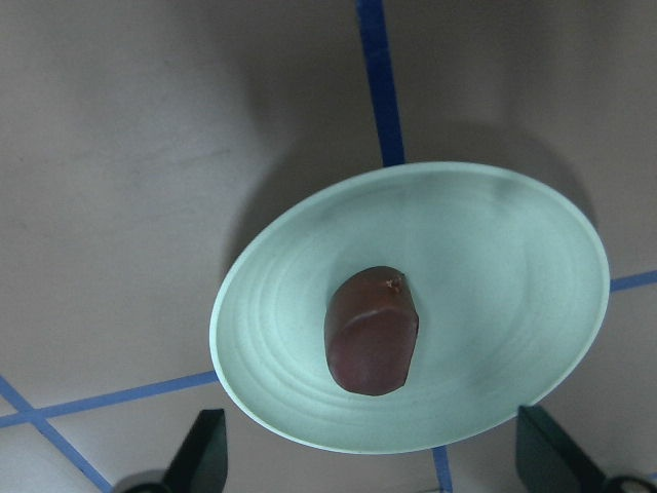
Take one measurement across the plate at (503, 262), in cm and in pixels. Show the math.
Physical size: about 19.7 cm
Opposite edges: (212, 357), (606, 258)
Size in pixels = sqrt((606 - 212)^2 + (357 - 258)^2) = 406 px
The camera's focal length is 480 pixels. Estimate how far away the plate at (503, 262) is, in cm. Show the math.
Distance = focal length * physical size / size in pixels = 480 * 19.7 / 406 = 23.3 cm
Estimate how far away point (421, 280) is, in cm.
25.8
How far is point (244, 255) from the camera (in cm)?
21.4
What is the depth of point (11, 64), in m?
0.19
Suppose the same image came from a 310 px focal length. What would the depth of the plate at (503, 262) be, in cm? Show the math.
Distance = focal length * physical size / size in pixels = 310 * 19.7 / 406 = 15.0 cm
